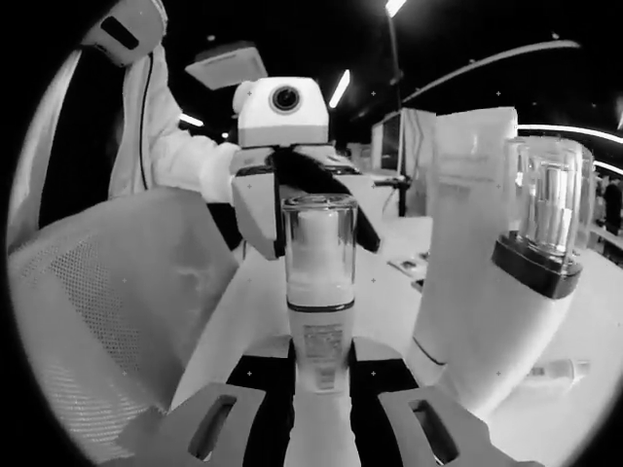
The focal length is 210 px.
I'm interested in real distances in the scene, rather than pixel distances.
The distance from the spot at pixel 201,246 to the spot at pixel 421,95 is 4.699 m.
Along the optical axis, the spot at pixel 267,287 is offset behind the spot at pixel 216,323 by 0.079 m.
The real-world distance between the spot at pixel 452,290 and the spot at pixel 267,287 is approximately 0.241 m.
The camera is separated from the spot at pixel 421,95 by 3.106 m.
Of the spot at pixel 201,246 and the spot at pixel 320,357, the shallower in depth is the spot at pixel 320,357.
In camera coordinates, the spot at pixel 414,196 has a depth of 3.802 m.
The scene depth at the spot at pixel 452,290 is 0.098 m.
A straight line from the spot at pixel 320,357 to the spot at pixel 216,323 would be 0.173 m long.
